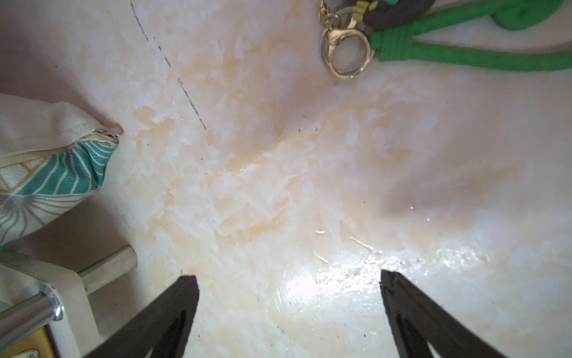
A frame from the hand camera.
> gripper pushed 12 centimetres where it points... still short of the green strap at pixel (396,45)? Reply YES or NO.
NO
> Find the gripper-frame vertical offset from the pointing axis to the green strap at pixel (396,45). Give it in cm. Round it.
10 centimetres up
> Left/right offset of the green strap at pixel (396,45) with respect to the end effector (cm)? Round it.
5 centimetres to the right
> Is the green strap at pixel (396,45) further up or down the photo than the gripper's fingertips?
up
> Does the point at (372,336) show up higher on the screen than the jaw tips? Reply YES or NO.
NO
